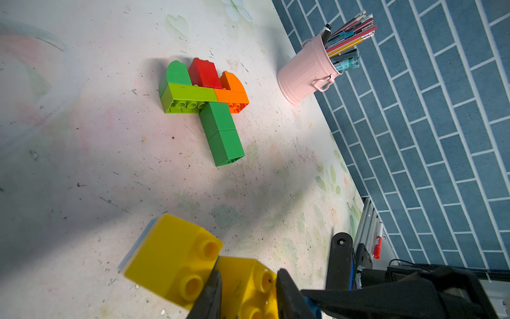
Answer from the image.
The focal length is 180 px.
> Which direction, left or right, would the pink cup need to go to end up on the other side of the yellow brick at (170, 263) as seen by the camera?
Left
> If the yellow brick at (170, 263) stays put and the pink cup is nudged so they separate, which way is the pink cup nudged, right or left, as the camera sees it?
Right
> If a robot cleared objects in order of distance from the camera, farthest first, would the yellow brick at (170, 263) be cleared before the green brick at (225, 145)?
No
